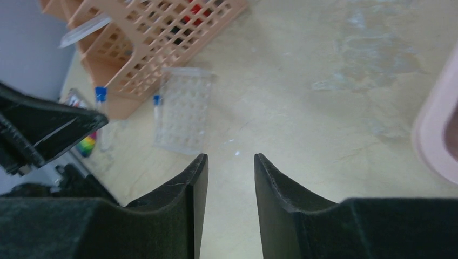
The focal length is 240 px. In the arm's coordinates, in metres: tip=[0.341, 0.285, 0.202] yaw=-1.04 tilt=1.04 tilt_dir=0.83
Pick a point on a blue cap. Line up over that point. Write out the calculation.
Blue cap: at (100, 90)
Where the gripper would land: (295, 153)
Error right in the picture ~ -0.201 m
Error up in the picture ~ 0.076 m
Picture right, in the arm's axes = (cos(yaw), sin(yaw)) = (cos(-1.04), sin(-1.04)) = (0.506, -0.862)
Picture up, in the arm's axes = (-sin(yaw), cos(yaw)) = (0.862, 0.506)
Move = error right * picture right + error up * picture up = -0.201 * (0.506, -0.862) + 0.076 * (0.862, 0.506) = (-0.036, 0.212) m
Goal = tip + move = (0.341, 0.285) + (-0.036, 0.212) = (0.305, 0.497) m
Distance to move = sqrt((-0.036)**2 + 0.212**2) = 0.215 m
Lined up before moving (within 0.02 m)? 0.215 >= 0.02, so no
